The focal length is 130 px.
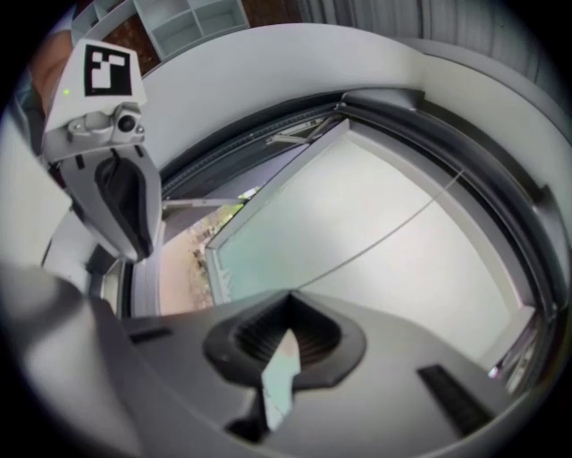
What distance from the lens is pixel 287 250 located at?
1.290 ft

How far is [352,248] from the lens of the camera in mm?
301

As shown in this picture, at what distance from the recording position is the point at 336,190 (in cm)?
37.3

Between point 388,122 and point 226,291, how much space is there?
73.6 cm

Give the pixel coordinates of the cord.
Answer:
(378,241)

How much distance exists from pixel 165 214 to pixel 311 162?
0.561 meters

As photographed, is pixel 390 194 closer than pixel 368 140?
Yes

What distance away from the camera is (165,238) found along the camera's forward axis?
50.3 centimetres

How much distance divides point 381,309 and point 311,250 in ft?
0.717

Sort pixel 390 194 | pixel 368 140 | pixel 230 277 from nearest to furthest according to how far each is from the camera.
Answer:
pixel 390 194 → pixel 368 140 → pixel 230 277

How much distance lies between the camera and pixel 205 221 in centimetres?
212.9

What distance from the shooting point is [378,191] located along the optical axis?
30.7cm

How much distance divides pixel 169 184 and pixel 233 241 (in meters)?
0.316

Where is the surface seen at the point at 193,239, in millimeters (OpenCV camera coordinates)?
(-1418, 206, 1774)

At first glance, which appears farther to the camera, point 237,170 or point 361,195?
point 237,170

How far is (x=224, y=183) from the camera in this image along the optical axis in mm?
437

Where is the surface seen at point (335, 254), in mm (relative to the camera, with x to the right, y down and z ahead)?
(118, 72, 318)

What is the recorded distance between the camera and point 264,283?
39.5 centimetres
